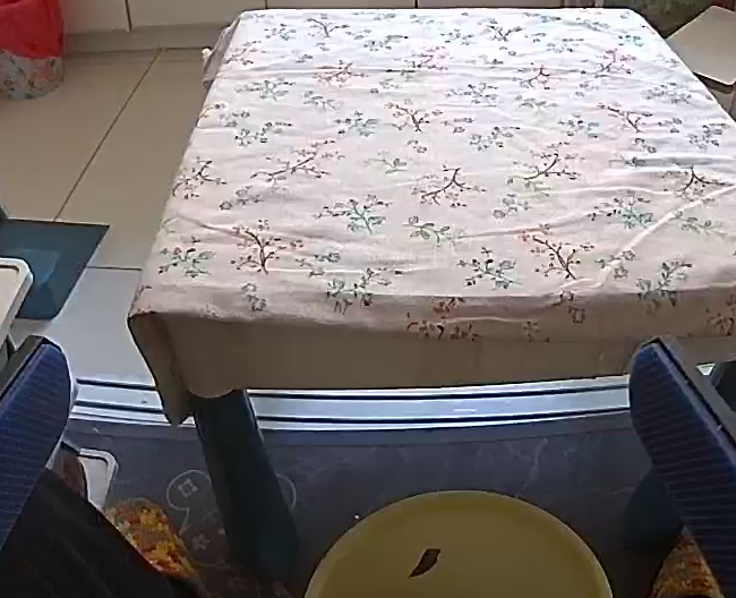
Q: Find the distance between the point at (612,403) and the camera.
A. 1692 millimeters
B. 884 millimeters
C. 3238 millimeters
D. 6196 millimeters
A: B.
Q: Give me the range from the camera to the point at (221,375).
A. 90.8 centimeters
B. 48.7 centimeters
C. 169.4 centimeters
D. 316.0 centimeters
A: B.
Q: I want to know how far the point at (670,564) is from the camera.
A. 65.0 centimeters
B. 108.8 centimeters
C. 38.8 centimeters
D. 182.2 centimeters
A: A.
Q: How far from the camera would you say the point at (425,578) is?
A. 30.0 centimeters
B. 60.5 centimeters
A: B.
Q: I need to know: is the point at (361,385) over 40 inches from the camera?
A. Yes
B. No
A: B.
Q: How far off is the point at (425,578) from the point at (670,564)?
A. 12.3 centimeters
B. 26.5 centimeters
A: B.
